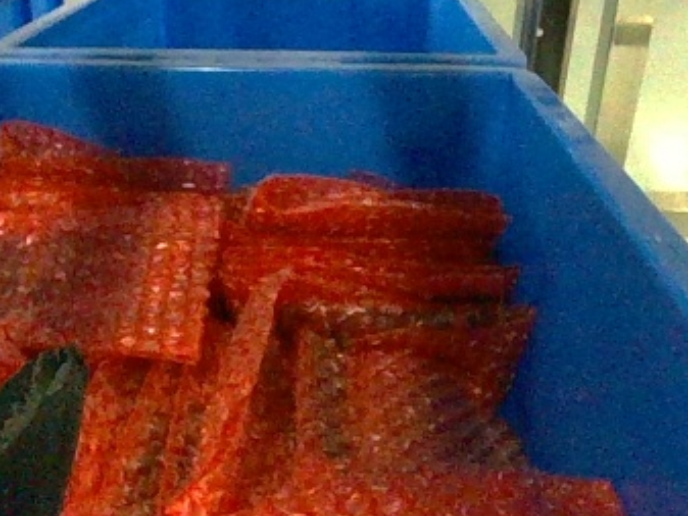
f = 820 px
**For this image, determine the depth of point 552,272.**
36.7 cm

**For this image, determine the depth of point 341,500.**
26.5 cm

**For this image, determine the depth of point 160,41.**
88.8 cm

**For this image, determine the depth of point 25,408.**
8.4 cm

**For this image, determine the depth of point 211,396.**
32.7 cm

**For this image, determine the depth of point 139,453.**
30.1 cm

